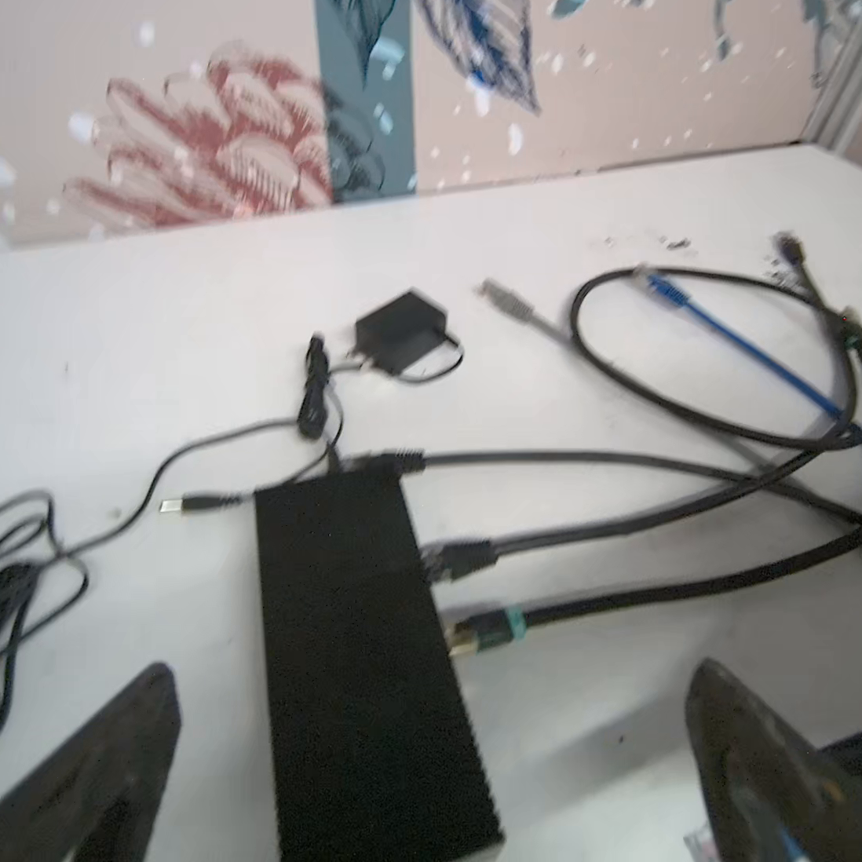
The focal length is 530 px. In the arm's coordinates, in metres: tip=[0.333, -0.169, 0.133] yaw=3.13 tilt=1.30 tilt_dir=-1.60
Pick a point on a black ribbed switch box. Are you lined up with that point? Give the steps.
Black ribbed switch box: pixel (381, 787)
Where the gripper would land if lowered straight down: (402, 822)
Gap right in the image ≈ -0.007 m
Gap up in the image ≈ 0.008 m
Image right, in the arm's axes = (cos(yaw), sin(yaw)) = (cos(3.13), sin(3.13)) = (-1.000, 0.012)
Image up, in the arm's axes = (-sin(yaw), cos(yaw)) = (-0.012, -1.000)
Move = gap right × image right + gap up × image up = -0.007 × (-1.000, 0.012) + 0.008 × (-0.012, -1.000) = (0.007, -0.008) m
Target = tip + move = (0.333, -0.169) + (0.007, -0.008) = (0.340, -0.177) m
Length of the move = √(0.007² + (-0.008)²) = 0.011 m
Lined up (within 0.02 m)? 0.011 < 0.02, so yes
